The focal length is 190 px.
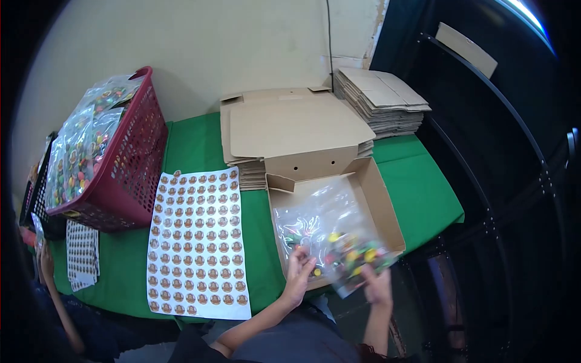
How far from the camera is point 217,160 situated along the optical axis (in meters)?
0.622

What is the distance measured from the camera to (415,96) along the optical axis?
2.298ft

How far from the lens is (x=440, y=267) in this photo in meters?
1.135

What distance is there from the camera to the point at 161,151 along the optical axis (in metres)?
0.568

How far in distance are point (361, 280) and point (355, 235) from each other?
3.80 inches

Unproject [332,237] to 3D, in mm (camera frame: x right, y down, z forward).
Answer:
(74, 123, 350)

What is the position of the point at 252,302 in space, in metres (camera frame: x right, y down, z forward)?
(-0.113, 0.334, 0.399)

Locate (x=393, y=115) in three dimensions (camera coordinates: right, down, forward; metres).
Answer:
(0.418, -0.254, 0.679)

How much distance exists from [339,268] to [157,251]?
19.64 inches

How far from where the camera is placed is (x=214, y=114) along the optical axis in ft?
2.394

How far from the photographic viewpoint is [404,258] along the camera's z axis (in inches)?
43.78

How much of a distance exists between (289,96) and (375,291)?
28.87 inches

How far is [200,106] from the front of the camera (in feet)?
2.326

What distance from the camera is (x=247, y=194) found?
0.551m

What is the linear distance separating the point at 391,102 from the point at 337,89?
0.936 ft

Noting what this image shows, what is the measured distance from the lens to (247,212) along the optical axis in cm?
52.9

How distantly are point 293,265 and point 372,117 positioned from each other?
0.588m
